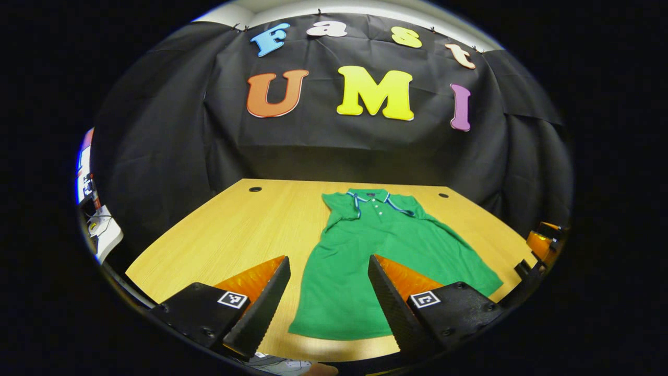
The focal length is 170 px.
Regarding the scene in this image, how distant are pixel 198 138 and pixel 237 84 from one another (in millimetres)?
367

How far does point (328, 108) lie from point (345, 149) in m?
0.220

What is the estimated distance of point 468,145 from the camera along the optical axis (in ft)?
1.980

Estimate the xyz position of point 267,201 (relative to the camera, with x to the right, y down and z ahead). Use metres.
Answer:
(-0.217, 0.033, 0.525)

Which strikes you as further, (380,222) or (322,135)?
(322,135)

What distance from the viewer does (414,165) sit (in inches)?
27.63

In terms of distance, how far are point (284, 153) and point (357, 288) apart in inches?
25.69

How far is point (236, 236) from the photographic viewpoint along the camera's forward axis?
329 mm

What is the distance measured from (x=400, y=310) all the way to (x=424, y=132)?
764 millimetres

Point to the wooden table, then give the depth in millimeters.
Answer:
[229, 235], 331 millimeters

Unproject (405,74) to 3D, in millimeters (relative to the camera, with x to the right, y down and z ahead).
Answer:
(342, -626, 533)

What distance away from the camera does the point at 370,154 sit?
68.9 cm

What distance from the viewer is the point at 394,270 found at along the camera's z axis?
10.9 cm

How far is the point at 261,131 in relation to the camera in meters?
0.666

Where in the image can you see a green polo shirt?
(349, 261)

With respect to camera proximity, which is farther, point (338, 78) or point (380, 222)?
point (338, 78)

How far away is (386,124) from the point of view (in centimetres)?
64.3

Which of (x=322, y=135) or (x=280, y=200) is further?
(x=322, y=135)

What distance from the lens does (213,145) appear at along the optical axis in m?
0.669
